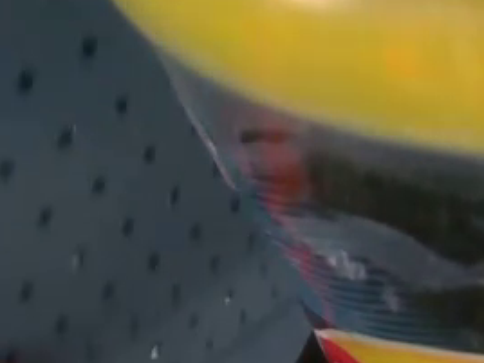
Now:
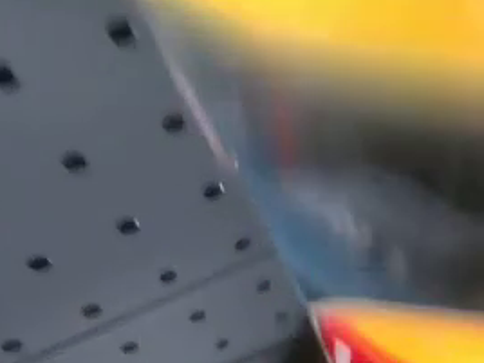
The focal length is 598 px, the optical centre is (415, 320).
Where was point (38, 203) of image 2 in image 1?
[159, 222]
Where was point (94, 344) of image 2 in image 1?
[175, 320]
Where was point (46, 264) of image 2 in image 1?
[158, 262]
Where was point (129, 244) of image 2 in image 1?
[197, 244]
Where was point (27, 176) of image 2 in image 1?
[156, 206]
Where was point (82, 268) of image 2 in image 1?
[175, 262]
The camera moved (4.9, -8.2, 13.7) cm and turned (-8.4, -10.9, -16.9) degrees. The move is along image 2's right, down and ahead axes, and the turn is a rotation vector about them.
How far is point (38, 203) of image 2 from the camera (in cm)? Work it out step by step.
Same point in image 1: (159, 222)
Lens distortion: small
With the camera's turn undone = (159, 222) rotated by (8.4, 10.9, 16.9) degrees = (326, 84)
Shift in x = 326 − 38 = 288 px
Pixels from centre = 326 − 415 = -89 px
Depth = (focal length × move right − pixels from centre × move ahead) / shift = (598 × 4.9 − (-89) × 13.7) / 288 = (2930.2 − (-1219.3)) / 288 = 4149.5 / 288 = 14.4 cm
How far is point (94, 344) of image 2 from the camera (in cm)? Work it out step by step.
Same point in image 1: (175, 320)
Lens distortion: small
With the camera's turn undone = (175, 320) rotated by (8.4, 10.9, 16.9) degrees = (317, 184)
Shift in x = 317 − 94 = 223 px
Pixels from centre = 317 − 415 = -98 px
Depth = (focal length × move right − pixels from centre × move ahead) / shift = (598 × 4.9 − (-98) × 13.7) / 223 = (2930.2 − (-1342.6)) / 223 = 4272.8 / 223 = 19.2 cm
